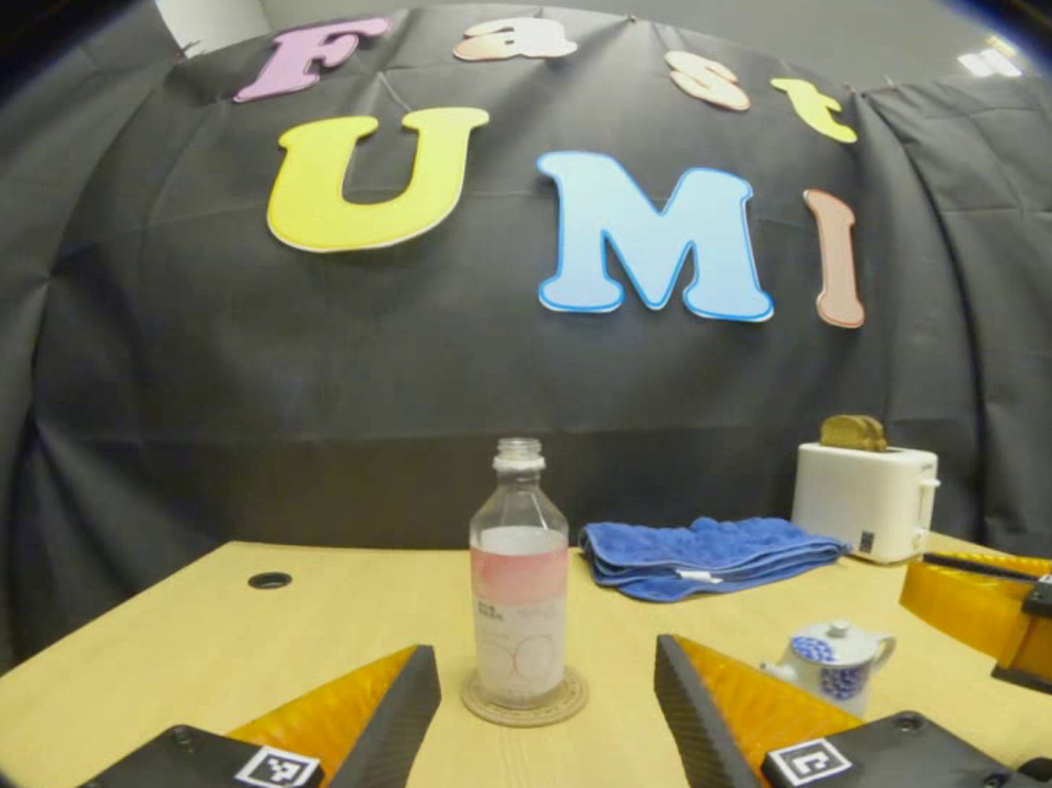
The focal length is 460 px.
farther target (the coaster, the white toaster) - the white toaster
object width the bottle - 0.058 meters
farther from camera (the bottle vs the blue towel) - the blue towel
